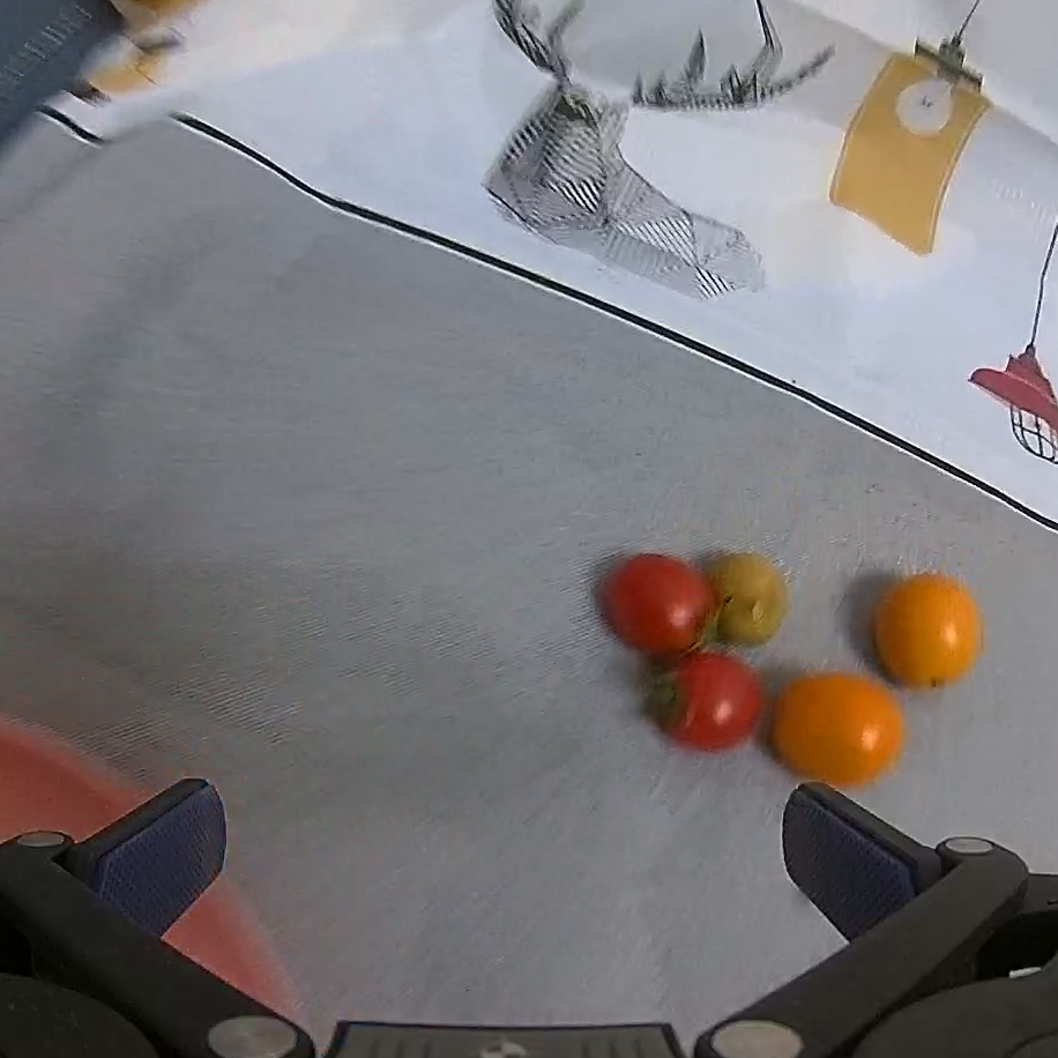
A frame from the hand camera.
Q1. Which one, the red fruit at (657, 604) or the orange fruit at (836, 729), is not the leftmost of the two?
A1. the orange fruit

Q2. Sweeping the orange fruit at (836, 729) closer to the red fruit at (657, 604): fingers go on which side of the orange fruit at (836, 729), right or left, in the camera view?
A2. right

